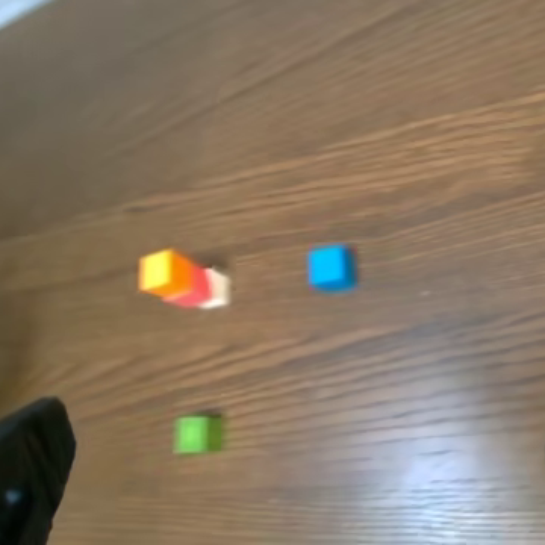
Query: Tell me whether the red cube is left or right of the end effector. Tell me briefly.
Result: Left, no doubt.
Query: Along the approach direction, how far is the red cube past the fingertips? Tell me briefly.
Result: About 26.4 centimeters, forward only.
